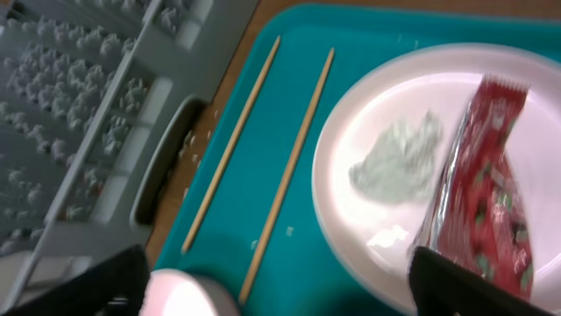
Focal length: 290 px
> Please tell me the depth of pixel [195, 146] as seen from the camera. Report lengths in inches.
12.7
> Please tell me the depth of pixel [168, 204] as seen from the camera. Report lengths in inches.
12.5
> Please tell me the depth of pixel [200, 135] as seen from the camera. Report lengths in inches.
12.7
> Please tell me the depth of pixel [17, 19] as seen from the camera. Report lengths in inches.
20.4
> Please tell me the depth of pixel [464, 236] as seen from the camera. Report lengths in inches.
7.1
